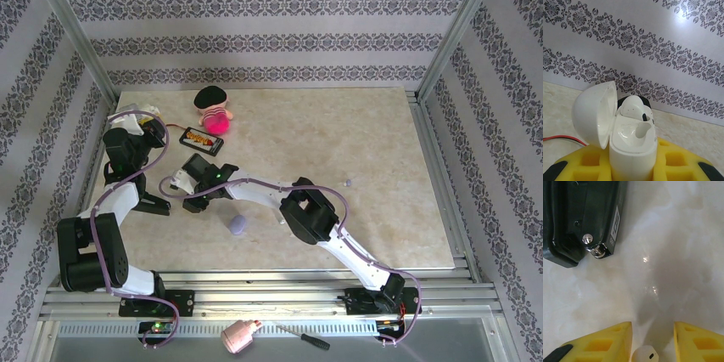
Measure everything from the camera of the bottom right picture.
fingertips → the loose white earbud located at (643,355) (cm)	1.6
